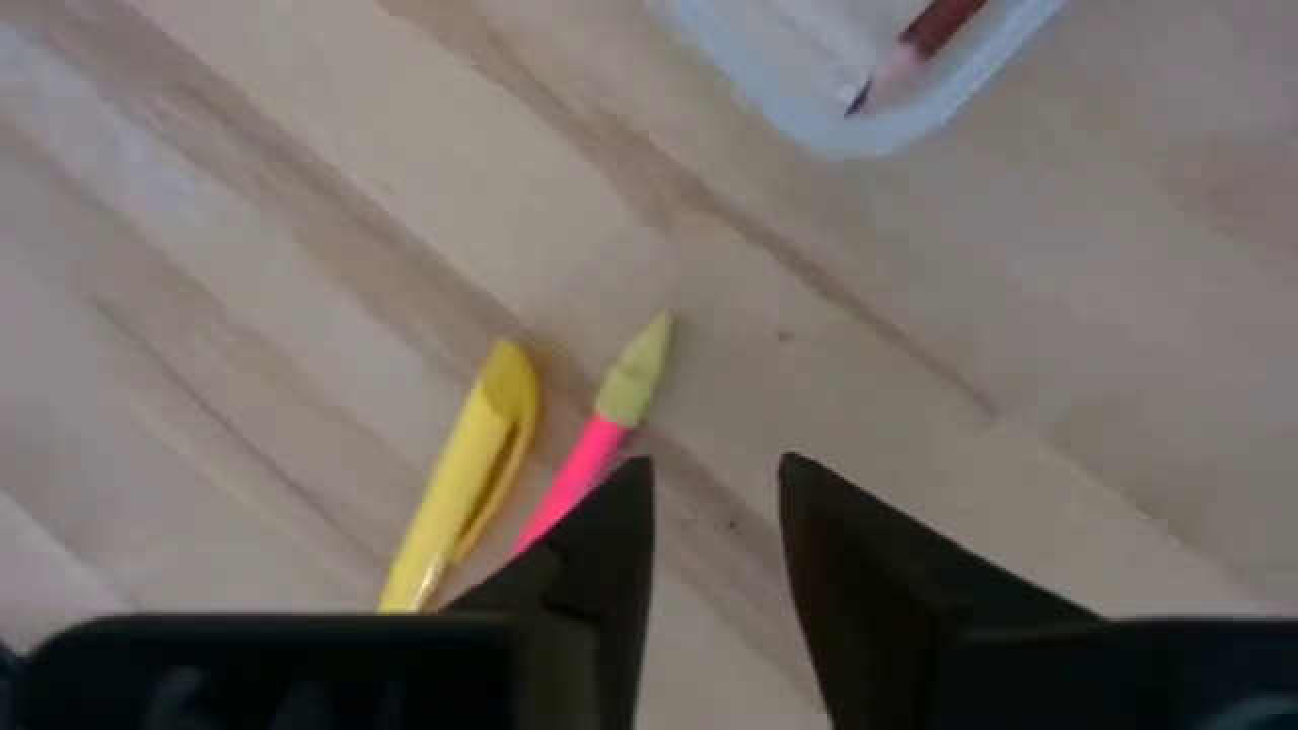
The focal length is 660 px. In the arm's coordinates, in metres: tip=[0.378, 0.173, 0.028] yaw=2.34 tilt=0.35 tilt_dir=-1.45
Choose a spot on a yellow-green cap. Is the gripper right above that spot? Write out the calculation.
Yellow-green cap: at (635, 376)
Going straight down, the gripper lands at: (740, 435)
Offset right in the image ≈ -0.021 m
Offset up in the image ≈ 0.012 m
Image right, in the arm's axes = (cos(yaw), sin(yaw)) = (cos(2.34), sin(2.34)) = (-0.696, 0.718)
Image up, in the arm's axes = (-sin(yaw), cos(yaw)) = (-0.718, -0.696)
Move = offset right × image right + offset up × image up = -0.021 × (-0.696, 0.718) + 0.012 × (-0.718, -0.696) = (0.006, -0.023) m
Goal = tip + move = (0.378, 0.173) + (0.006, -0.023) = (0.384, 0.150) m
Length of the move = √(0.006² + (-0.023)²) = 0.024 m
Lined up (within 0.02 m)? 0.024 ≥ 0.02, so no
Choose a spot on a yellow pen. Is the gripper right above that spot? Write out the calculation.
Yellow pen: at (465, 471)
Going straight down, the gripper lands at: (740, 435)
Offset right in the image ≈ -0.059 m
Offset up in the image ≈ -0.011 m
Image right, in the arm's axes = (cos(yaw), sin(yaw)) = (cos(2.34), sin(2.34)) = (-0.696, 0.718)
Image up, in the arm's axes = (-sin(yaw), cos(yaw)) = (-0.718, -0.696)
Move = offset right × image right + offset up × image up = -0.059 × (-0.696, 0.718) + (-0.011) × (-0.718, -0.696) = (0.049, -0.035) m
Goal = tip + move = (0.378, 0.173) + (0.049, -0.035) = (0.427, 0.138) m
Length of the move = √(0.049² + (-0.035)²) = 0.060 m
Lined up (within 0.02 m)? 0.060 ≥ 0.02, so no
